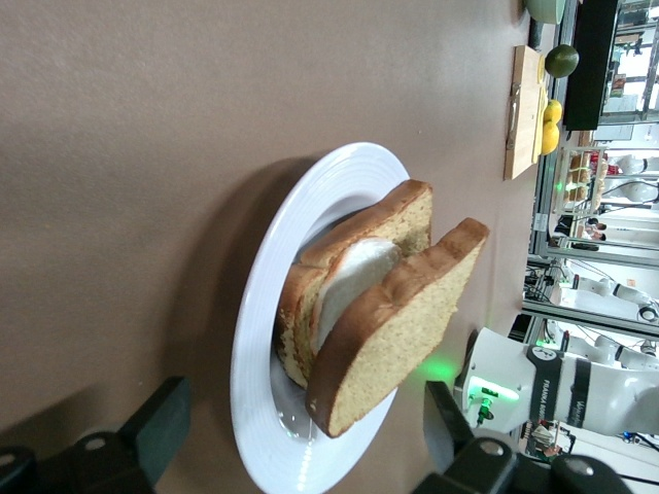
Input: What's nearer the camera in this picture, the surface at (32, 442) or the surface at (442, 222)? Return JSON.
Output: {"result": "surface at (32, 442)"}
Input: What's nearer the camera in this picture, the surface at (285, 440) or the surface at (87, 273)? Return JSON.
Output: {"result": "surface at (87, 273)"}
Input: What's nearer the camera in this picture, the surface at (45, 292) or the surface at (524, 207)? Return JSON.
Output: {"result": "surface at (45, 292)"}
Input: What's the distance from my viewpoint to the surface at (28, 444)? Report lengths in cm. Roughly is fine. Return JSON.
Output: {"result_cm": 13}
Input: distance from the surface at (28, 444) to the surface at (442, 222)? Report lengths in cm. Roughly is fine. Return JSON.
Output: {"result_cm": 43}
